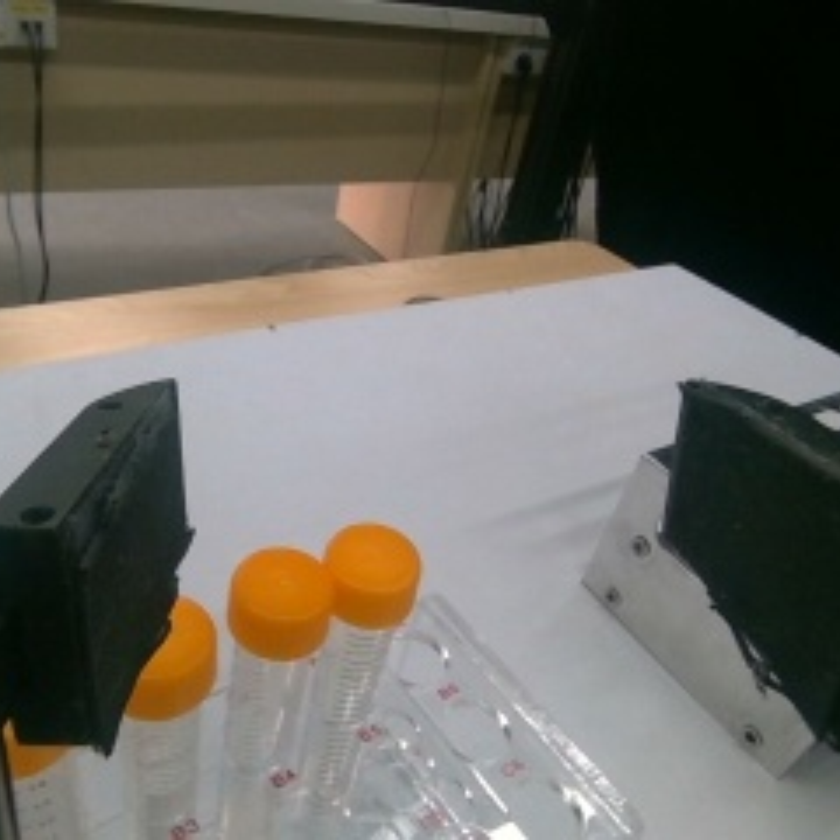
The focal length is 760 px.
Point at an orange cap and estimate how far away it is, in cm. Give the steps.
Pixel: (281, 607)
Edge pixels: (280, 547), (280, 659)
Apparent size = 659 − 547 = 112 px
Physical size ≈ 2.2 cm
Distance from the camera = focal length × physical size ÷ apparent size = 760 × 2.2 ÷ 112 = 14.9 cm
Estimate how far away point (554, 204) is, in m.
1.583
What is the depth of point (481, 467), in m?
0.388
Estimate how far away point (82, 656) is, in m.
0.071
